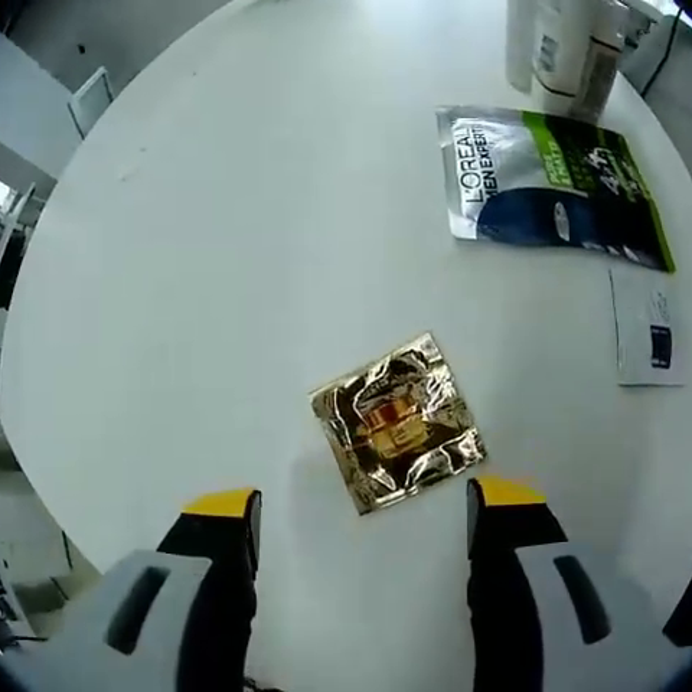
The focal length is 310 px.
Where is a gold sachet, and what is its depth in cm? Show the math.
Location: (398, 421)
Endpoints: (335, 456), (458, 395)
Apparent span = sqrt((458 - 335)^2 + (456 - 395)^2) = 137 px
Physical span ≈ 6.2 cm
Depth = focal length * physical span / apparent span = 310 * 6.2 / 137 = 14.0 cm
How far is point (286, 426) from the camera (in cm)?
14.4
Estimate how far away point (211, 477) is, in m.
0.15
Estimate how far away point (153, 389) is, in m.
0.17
